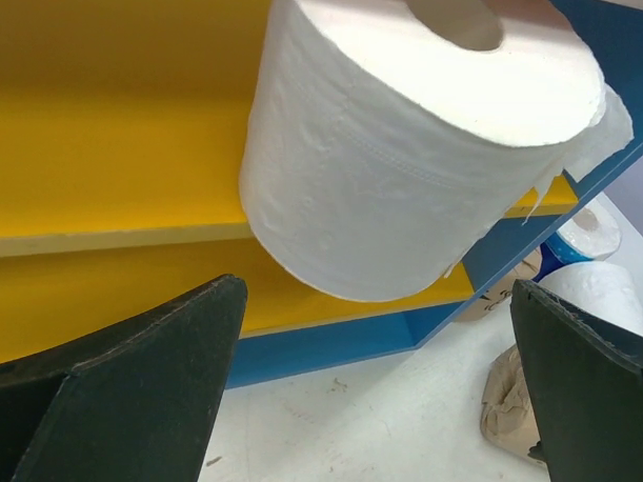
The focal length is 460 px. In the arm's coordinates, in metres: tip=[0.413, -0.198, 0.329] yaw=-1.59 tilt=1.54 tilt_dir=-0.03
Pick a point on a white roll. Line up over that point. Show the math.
White roll: at (410, 128)
Where the gripper would land: (254, 465)
Offset right in the picture ≈ -0.009 m, after correcting for the viewing angle (in raw pixels, the point is right of the landing spot)
Offset up in the picture ≈ 0.015 m
Picture right, in the arm's axes = (cos(yaw), sin(yaw)) = (cos(-1.59), sin(-1.59)) = (-0.019, -1.000)
Picture up, in the arm's axes = (-sin(yaw), cos(yaw)) = (1.000, -0.019)
Move = offset right * picture right + offset up * picture up = -0.009 * (-0.019, -1.000) + 0.015 * (1.000, -0.019) = (0.015, 0.009) m
Goal = tip + move = (0.413, -0.198) + (0.015, 0.009) = (0.428, -0.189) m
Distance to move = sqrt(0.015^2 + 0.009^2) = 0.017 m
Already lined up (within 0.02 m)? 0.017 < 0.02, so yes
